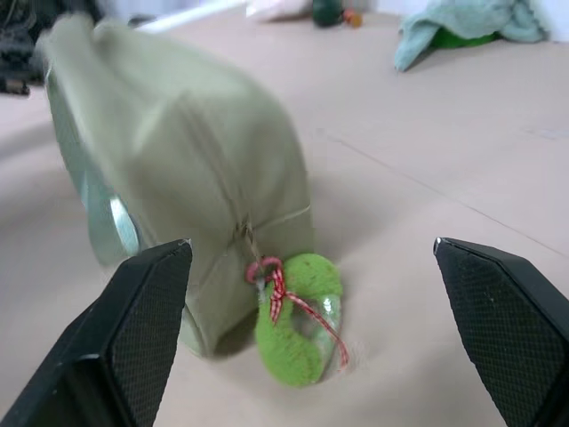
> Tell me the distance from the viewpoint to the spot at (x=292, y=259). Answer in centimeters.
21
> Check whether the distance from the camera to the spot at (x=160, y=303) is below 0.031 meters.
No.
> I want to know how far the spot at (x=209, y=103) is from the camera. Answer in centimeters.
16
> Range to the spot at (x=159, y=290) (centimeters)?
8
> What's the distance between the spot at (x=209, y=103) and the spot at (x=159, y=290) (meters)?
0.10
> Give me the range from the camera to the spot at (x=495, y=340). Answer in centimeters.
7
